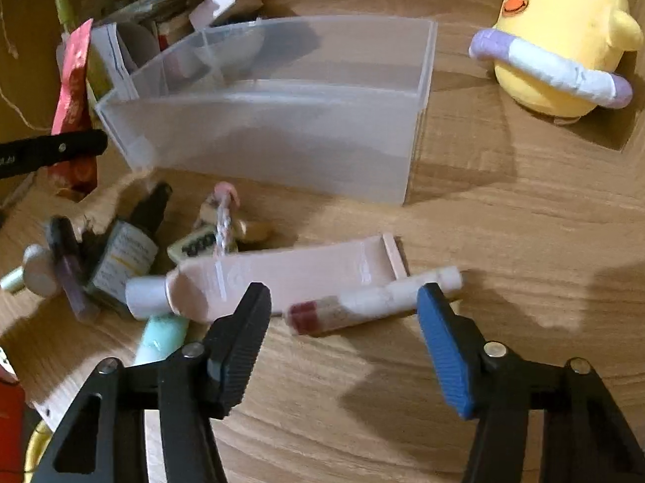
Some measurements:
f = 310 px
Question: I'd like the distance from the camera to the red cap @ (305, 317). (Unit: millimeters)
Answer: Approximately 131 mm.

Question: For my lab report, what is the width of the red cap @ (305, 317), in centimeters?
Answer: Approximately 1.5 cm.

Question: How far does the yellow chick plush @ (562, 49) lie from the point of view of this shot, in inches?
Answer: Approximately 6.3 in.

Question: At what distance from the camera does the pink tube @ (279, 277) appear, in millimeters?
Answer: Approximately 146 mm.

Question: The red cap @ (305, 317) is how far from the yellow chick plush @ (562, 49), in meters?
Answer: Approximately 0.249 m.

